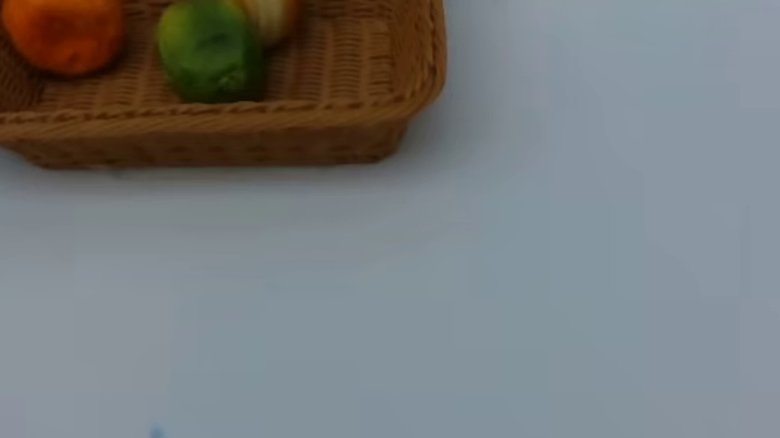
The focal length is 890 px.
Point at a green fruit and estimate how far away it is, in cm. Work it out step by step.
Pixel: (208, 45)
Edge pixels: (159, 53), (260, 46)
Apparent span = √((260 - 159)² + (53 - 46)²) = 101 px
Physical span ≈ 6.1 cm
Distance from the camera = focal length · physical span / apparent span = 890 · 6.1 / 101 = 53.8 cm
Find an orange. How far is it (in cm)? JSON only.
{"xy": [64, 15], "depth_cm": 55.6}
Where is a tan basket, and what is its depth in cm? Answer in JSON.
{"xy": [361, 67], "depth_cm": 60.7}
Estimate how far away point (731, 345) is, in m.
0.461
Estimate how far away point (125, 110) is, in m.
0.502
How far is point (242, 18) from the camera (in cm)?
55.3
